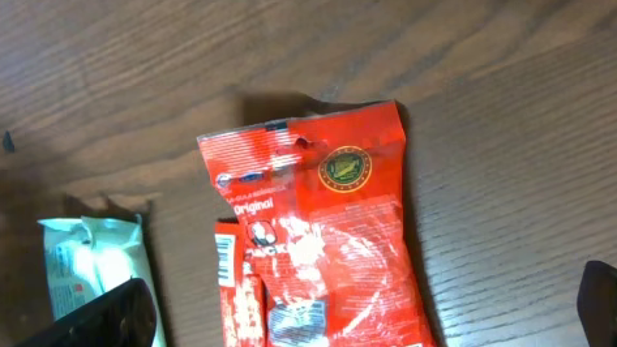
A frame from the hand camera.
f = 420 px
1. To shift a digital zoom from framing the red pouch @ [241, 285] to framing the green packet @ [95, 253], which horizontal direction must the view pan in the image, left or right?
left
2. If a robot sorting these two by position mixed up its rule and ordered them left-to-right instead of right-to-left, which comes first, the green packet @ [95, 253] or the red pouch @ [241, 285]?
the green packet
